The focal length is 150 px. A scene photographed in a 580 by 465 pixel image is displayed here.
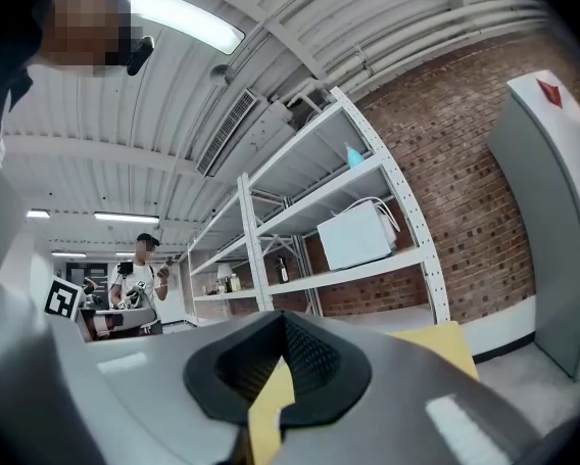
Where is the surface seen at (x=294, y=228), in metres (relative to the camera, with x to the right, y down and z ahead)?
(0.037, -0.033, 1.214)

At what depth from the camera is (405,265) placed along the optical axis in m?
0.49

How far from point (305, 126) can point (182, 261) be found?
20.004 ft

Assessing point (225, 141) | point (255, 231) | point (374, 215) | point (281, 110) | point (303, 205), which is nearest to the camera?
point (374, 215)

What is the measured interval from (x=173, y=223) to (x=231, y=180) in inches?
86.24

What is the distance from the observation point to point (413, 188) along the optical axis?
96.4cm

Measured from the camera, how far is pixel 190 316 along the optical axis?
441.1 centimetres

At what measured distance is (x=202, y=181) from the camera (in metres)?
2.31

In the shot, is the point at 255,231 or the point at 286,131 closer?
the point at 255,231

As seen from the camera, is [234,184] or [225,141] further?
[234,184]

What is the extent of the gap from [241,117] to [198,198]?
2050 millimetres

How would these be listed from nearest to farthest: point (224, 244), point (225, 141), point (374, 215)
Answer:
point (374, 215)
point (225, 141)
point (224, 244)

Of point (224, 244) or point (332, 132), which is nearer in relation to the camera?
point (332, 132)

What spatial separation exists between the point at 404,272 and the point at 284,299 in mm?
1279

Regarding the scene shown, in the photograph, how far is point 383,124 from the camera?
1081mm

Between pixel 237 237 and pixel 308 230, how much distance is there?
4.503 ft

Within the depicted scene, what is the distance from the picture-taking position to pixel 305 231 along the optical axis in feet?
4.62

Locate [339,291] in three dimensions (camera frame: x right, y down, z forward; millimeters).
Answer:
(447, 530, 1298)

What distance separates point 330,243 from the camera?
72.6 cm

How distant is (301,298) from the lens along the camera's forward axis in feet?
5.09

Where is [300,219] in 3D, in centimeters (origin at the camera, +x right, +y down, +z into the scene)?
(7.4, -9.1, 104.4)

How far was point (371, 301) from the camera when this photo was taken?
3.652ft

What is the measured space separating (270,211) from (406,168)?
139.4 cm
